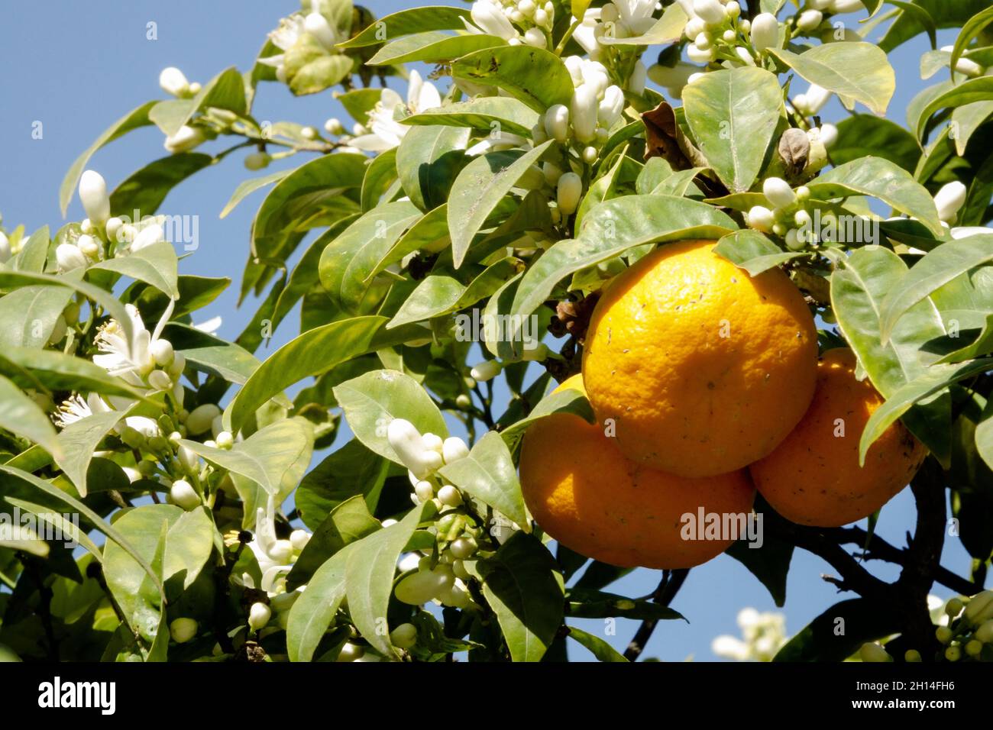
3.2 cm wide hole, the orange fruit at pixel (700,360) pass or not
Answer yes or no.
No.
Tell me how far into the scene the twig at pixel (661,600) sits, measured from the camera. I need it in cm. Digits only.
70.8
